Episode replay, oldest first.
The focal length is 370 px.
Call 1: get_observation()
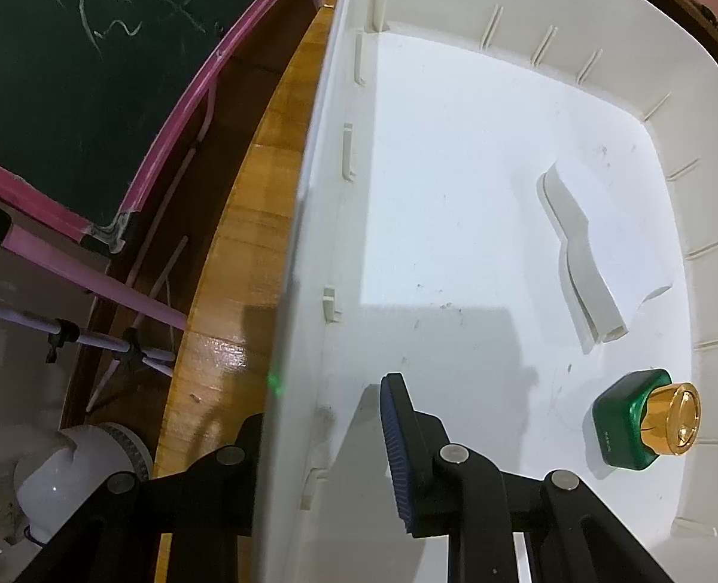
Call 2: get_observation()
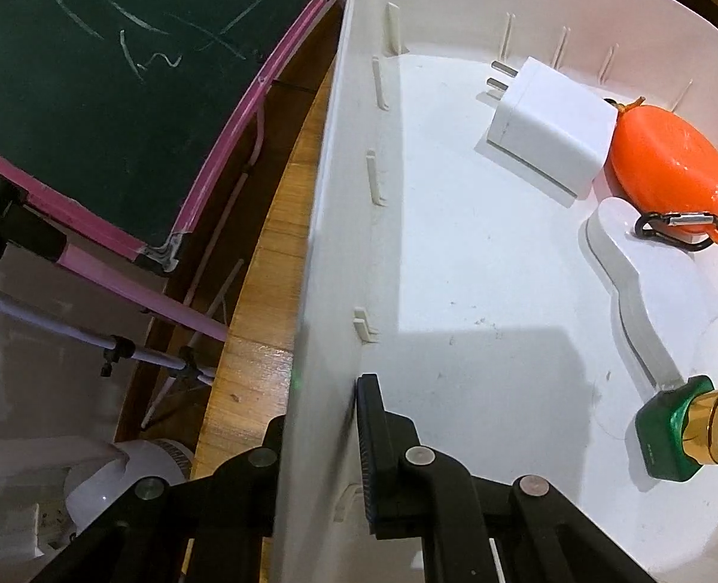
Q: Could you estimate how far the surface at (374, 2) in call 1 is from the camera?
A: about 15.9 centimetres
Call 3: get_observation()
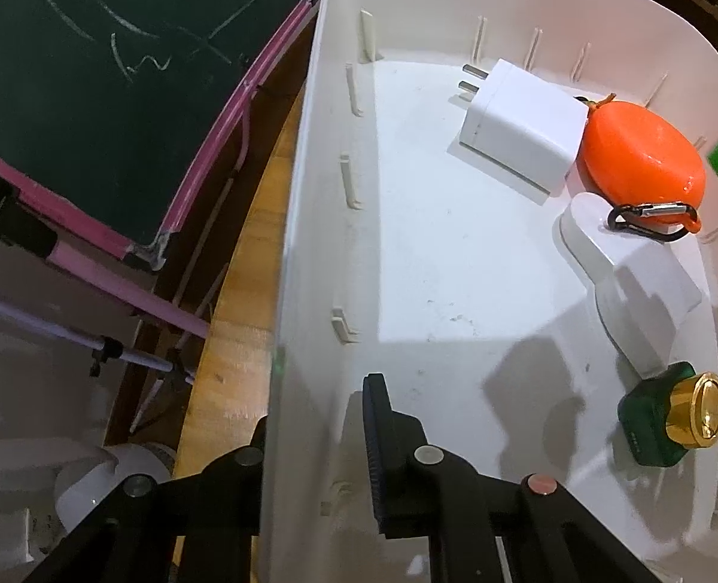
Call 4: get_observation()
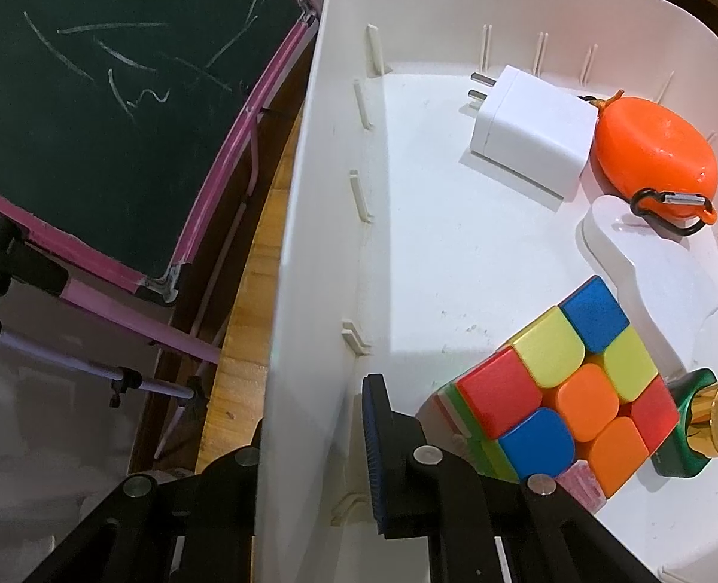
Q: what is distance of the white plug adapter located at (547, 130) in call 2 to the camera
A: about 13.8 centimetres
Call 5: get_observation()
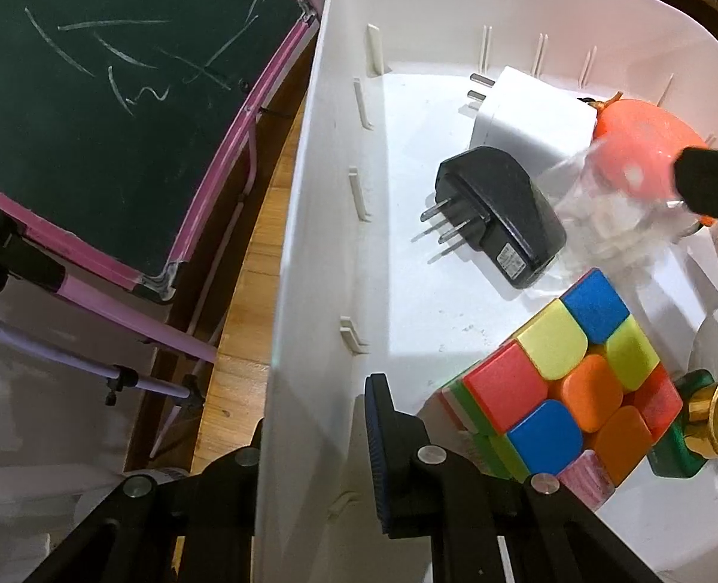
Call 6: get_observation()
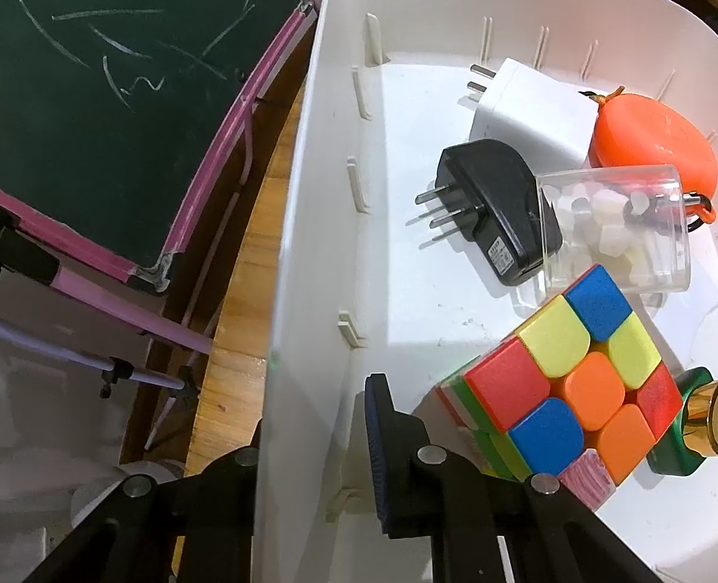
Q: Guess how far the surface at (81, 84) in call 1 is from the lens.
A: about 19.5 centimetres
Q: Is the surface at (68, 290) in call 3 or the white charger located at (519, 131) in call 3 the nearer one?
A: the white charger located at (519, 131) in call 3
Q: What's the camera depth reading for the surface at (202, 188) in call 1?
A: about 82.5 centimetres
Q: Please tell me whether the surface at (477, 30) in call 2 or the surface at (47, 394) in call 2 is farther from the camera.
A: the surface at (47, 394) in call 2
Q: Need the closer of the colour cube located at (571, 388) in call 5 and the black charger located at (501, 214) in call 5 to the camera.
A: the colour cube
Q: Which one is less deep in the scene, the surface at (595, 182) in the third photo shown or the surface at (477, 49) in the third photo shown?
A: the surface at (595, 182) in the third photo shown
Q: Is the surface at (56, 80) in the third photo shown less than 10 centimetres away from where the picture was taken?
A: no
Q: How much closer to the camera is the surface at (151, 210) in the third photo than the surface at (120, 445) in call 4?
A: 33.8 centimetres
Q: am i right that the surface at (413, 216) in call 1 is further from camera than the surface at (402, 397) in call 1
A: yes
